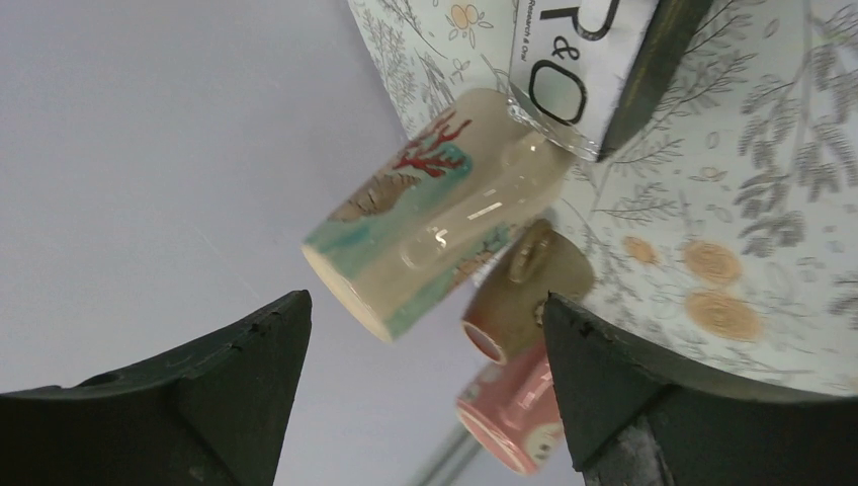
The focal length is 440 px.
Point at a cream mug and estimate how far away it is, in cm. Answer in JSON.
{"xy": [421, 205], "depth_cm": 21.9}
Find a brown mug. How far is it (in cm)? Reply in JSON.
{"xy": [543, 267], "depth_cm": 28.9}
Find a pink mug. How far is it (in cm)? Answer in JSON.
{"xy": [508, 412], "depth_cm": 33.2}
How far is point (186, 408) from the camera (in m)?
0.07
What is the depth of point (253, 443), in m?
0.10
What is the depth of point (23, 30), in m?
0.21
